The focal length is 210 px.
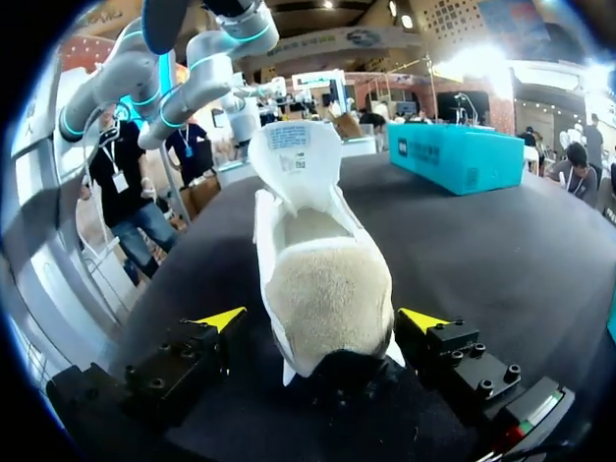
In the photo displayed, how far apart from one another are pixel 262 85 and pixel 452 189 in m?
1.549

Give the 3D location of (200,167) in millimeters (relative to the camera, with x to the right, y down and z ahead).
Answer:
(-1122, -660, 1880)

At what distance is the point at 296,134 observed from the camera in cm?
16.2

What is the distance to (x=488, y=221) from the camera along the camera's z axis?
252mm

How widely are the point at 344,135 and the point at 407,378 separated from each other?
4.986 ft

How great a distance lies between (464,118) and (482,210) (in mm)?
6336

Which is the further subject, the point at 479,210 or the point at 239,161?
the point at 239,161

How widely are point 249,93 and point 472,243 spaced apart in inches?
61.85

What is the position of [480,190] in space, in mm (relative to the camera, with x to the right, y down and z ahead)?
(394, -99, 346)

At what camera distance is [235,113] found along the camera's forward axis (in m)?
1.586

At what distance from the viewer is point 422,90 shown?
14.107 feet

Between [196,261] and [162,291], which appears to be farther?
[196,261]

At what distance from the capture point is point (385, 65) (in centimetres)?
455.1

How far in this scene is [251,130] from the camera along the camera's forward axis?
1.811 meters

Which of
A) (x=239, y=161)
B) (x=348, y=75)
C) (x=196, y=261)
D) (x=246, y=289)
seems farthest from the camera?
(x=348, y=75)

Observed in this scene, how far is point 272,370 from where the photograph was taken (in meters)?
0.146

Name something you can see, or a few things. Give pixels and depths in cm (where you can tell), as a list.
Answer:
- shoe [323, 261]
- teal box [456, 157]: 33.1 cm

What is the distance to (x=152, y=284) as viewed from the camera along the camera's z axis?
0.946ft
